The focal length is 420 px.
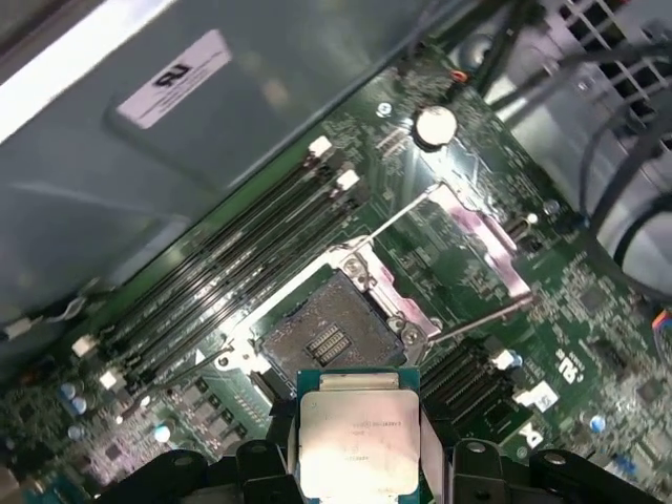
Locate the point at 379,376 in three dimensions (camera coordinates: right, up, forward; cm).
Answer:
(1.7, -4.4, 15.5)

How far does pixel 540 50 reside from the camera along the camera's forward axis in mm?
234

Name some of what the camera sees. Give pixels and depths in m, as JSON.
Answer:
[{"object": "open socket", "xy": [328, 336], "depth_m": 0.214}, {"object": "cpu", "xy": [359, 436], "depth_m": 0.149}]

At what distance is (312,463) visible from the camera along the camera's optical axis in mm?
148

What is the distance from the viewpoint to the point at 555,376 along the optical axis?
0.220 meters

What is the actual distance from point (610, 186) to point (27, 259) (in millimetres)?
218

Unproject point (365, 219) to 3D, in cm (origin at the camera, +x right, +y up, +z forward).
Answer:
(1.6, 2.0, 21.7)

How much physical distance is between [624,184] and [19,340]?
264mm

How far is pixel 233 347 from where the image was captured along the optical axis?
0.214m

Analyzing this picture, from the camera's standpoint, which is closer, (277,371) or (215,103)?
(215,103)

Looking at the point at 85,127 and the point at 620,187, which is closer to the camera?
the point at 85,127

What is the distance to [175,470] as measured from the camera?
99mm

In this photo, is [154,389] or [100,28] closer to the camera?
[100,28]

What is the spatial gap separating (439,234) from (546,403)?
107 millimetres

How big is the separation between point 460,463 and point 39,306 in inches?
6.67

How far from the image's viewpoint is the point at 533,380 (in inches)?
8.64

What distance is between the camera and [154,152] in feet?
0.417

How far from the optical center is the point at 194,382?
215 mm
